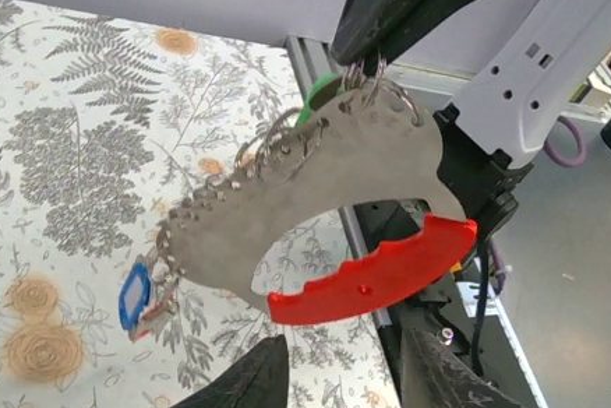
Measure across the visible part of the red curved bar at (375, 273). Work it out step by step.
True size: about 2.3 cm
Endpoints: (367, 256), (391, 304)
Size in the image = sqrt((391 - 367)^2 + (304 - 256)^2) = 54 px
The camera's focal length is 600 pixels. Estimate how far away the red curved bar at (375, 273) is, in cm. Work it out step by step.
Depth = focal length * true size / size in the image = 600 * 2.3 / 54 = 25.6 cm
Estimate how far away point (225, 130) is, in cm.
54.8
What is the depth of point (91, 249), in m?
0.422
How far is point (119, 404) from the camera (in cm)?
36.4
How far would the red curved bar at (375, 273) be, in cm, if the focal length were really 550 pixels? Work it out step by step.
Depth = focal length * true size / size in the image = 550 * 2.3 / 54 = 23.4 cm
